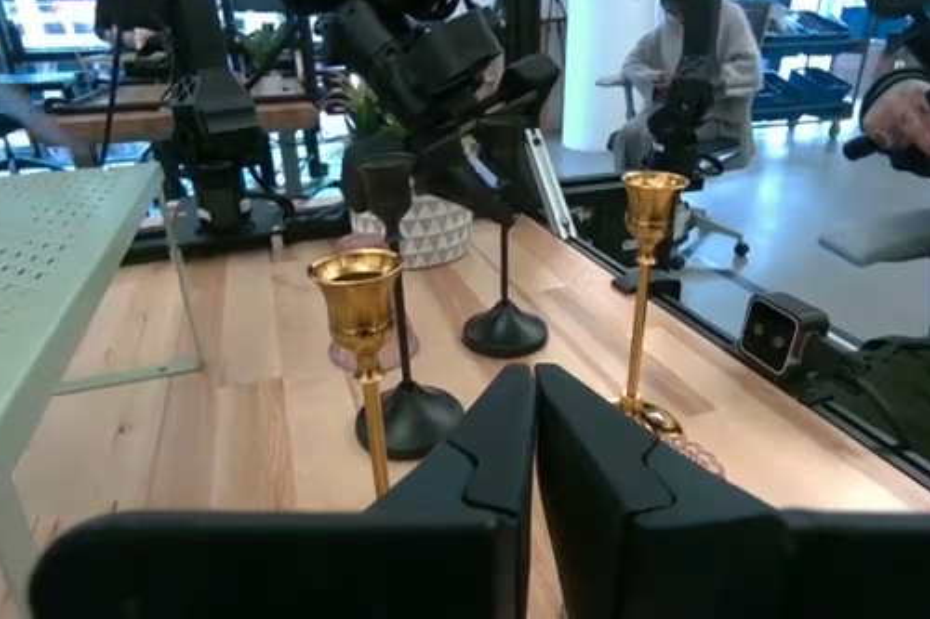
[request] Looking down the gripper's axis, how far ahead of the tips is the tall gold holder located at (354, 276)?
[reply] About 10.1 cm.
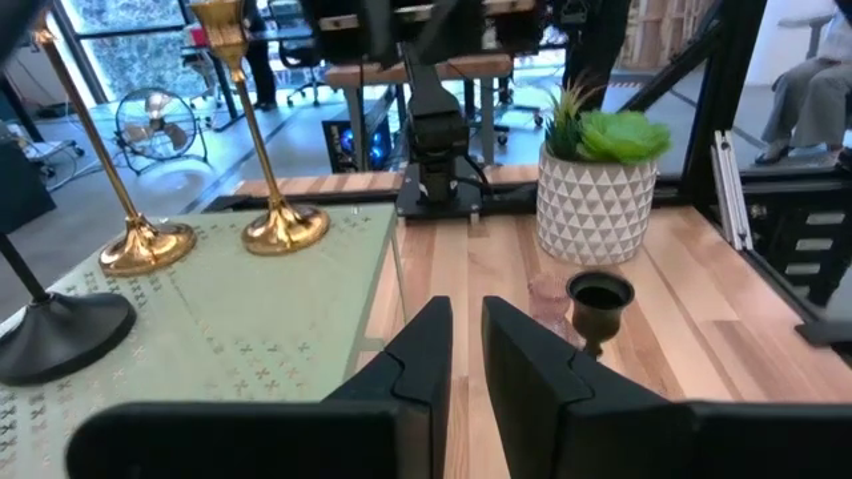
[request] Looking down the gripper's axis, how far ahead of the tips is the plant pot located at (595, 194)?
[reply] About 36.1 cm.
